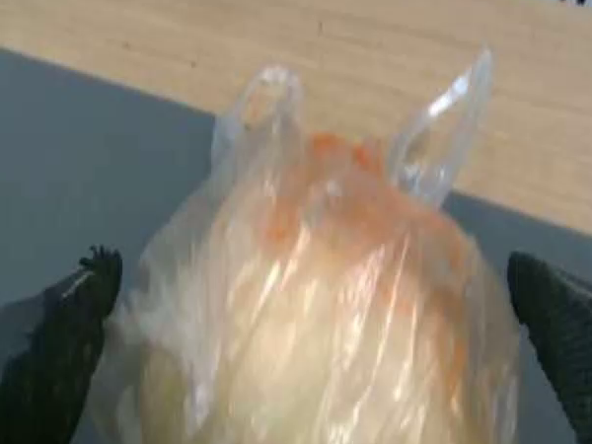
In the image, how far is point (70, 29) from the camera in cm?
25.0

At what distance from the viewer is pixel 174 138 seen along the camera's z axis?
0.20 m

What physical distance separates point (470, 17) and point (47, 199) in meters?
0.26

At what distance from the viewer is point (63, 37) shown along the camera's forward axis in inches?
9.59

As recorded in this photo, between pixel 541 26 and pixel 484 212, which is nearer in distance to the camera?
pixel 484 212

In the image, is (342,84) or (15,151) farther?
(342,84)

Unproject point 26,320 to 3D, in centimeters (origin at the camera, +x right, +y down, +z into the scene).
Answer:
(-5.2, 1.4, 9.0)

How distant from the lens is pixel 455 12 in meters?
0.32

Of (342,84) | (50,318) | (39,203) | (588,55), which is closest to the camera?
(50,318)

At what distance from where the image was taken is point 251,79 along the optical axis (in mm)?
234

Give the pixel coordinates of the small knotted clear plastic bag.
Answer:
(313, 347)

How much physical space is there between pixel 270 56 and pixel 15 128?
4.81 inches

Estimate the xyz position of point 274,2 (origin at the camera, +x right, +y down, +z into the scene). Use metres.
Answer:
(-0.013, -0.099, 0.297)

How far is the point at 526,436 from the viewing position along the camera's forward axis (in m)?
0.13

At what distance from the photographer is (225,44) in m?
0.26

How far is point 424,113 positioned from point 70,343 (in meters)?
0.17

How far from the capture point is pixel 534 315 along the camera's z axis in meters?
0.12
